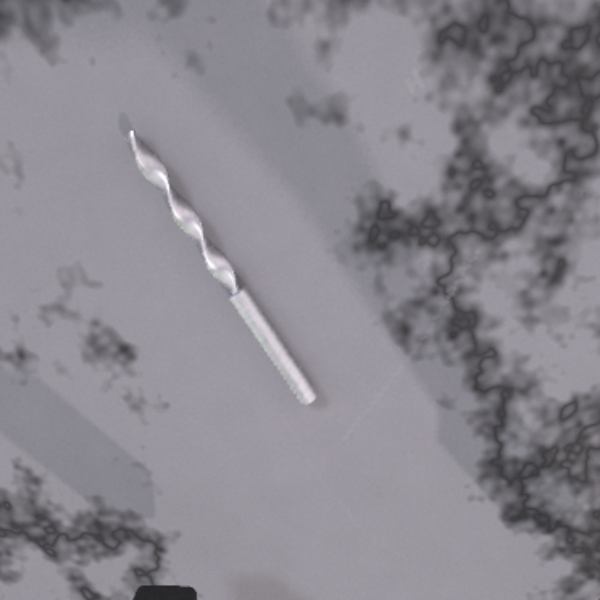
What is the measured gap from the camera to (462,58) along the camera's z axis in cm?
9.0

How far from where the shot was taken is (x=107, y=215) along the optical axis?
10.3cm

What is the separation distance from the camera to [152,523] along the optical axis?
0.121 m

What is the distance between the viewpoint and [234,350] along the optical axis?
108 mm

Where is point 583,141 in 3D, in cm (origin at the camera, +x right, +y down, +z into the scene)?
(4.5, -2.5, 9.1)

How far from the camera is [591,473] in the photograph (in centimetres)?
10.8

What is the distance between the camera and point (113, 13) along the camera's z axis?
0.094 metres

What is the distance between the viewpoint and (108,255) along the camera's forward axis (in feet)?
0.345

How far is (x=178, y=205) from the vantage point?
0.322 ft

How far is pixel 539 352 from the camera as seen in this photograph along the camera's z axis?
0.335ft

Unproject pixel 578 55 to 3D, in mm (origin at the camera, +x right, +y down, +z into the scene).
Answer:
(42, -37, 88)
